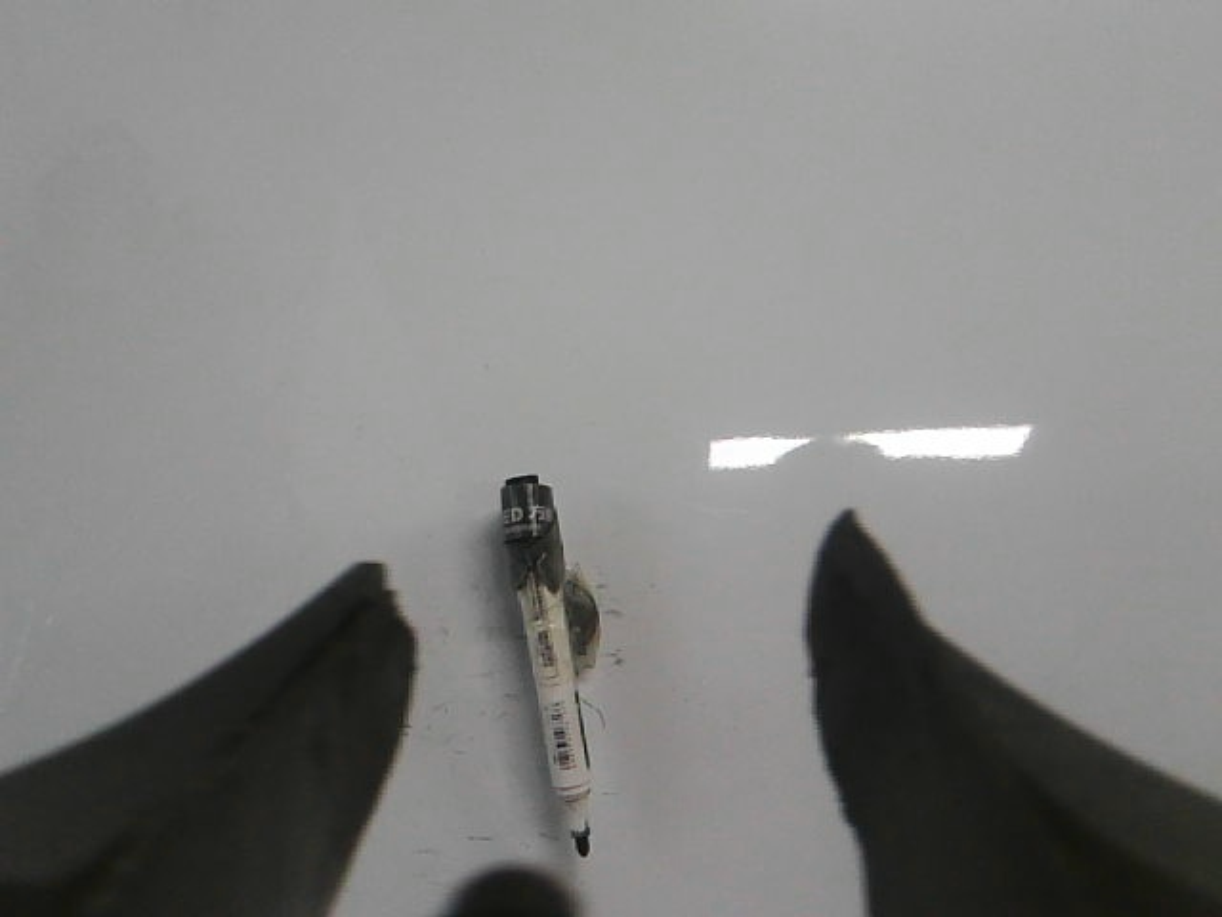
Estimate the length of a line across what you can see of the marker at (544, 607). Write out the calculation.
True size ≈ 13.7 cm
Edge pixels: (521, 476), (589, 850)
Size in the image = √((589 - 521)² + (850 - 476)²) = 380 px
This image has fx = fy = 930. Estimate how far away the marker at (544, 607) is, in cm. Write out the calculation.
Distance = focal length × true size / size in the image = 930 × 13.7 / 380 = 33.5 cm
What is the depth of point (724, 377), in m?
0.377
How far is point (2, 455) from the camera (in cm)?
37.9
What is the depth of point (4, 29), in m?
0.403
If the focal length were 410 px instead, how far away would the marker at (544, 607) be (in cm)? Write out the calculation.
Distance = focal length × true size / size in the image = 410 × 13.7 / 380 = 14.8 cm
